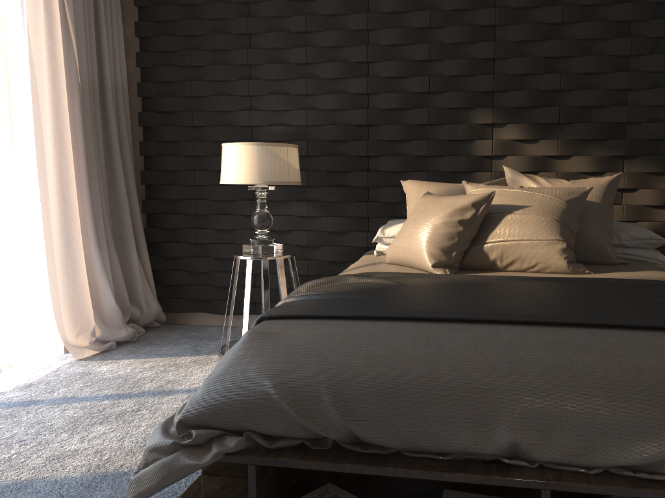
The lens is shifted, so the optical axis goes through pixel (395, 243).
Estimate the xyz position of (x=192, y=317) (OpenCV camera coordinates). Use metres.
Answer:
(-1.46, 0.53, 4.10)

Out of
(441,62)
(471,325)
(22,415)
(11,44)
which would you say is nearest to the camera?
(471,325)

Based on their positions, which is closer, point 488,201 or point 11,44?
point 488,201

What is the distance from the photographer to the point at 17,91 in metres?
2.84

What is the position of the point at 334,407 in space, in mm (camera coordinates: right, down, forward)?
(-167, 453, 1573)

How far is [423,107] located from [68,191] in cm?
214

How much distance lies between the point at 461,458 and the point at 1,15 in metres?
2.91

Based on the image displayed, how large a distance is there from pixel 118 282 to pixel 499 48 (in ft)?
9.16

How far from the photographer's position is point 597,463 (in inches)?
58.5

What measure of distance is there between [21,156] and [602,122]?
3230 mm

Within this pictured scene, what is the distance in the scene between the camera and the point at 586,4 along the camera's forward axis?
135 inches

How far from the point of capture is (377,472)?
5.05ft

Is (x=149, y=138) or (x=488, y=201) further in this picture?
(x=149, y=138)

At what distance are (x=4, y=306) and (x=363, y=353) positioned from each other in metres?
2.18

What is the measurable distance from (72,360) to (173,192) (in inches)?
49.3

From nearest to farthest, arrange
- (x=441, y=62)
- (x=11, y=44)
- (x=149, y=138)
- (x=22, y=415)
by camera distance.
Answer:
(x=22, y=415)
(x=11, y=44)
(x=441, y=62)
(x=149, y=138)

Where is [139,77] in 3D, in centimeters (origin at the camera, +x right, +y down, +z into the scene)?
(-178, -115, 397)

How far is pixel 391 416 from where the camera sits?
1559 mm

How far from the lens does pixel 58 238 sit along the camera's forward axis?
3184 mm

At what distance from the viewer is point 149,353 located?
342cm

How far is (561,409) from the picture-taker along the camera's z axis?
4.91 feet

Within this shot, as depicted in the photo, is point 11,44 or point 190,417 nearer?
point 190,417

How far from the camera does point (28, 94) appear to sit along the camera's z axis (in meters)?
2.98
